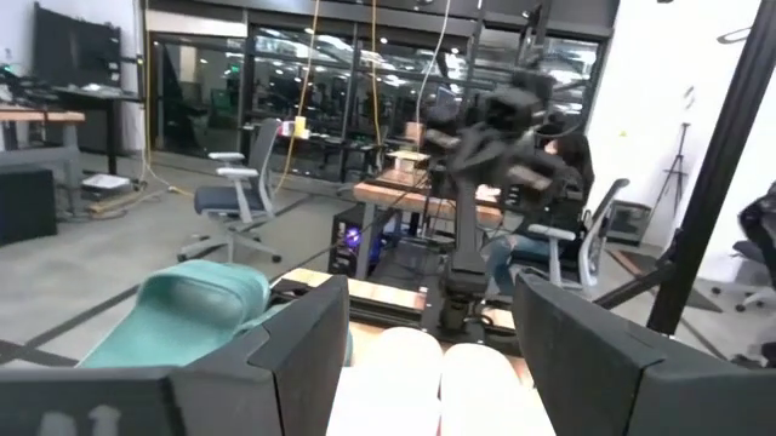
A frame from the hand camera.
Tell me whether the pink slides located at (437, 369) is left or right of the end effector. Answer: right
my fingertips and the green slide located at (182, 313): how far apart? Answer: 34.7 centimetres
The pink slides located at (437, 369) relative to the end effector axis, up/down, as seen from the wrist camera? Answer: down by 21.6 centimetres
